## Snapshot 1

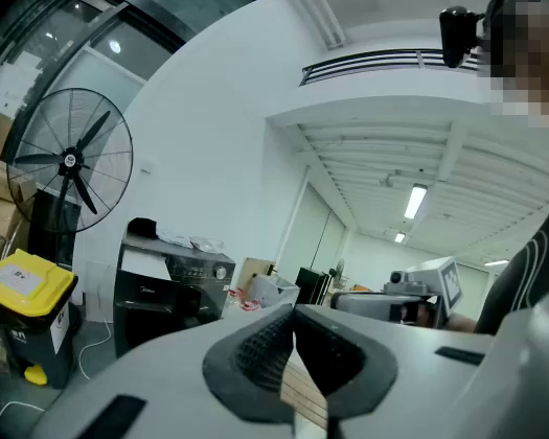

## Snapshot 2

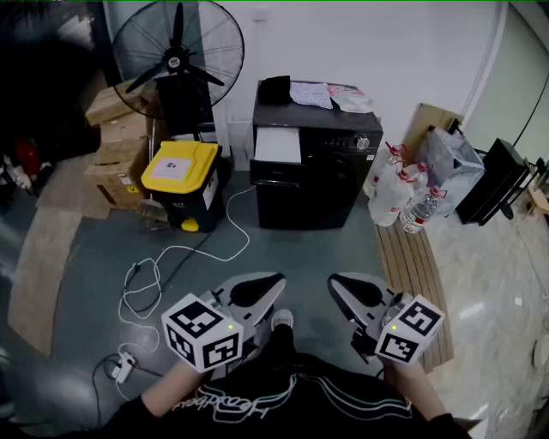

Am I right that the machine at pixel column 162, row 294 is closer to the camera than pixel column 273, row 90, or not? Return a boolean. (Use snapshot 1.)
True
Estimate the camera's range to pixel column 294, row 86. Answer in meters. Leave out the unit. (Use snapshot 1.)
2.07
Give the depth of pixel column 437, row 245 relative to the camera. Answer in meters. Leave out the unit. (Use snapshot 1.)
3.08
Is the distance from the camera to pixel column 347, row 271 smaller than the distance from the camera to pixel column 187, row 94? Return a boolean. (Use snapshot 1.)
False
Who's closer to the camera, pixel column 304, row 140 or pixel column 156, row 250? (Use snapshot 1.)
pixel column 156, row 250
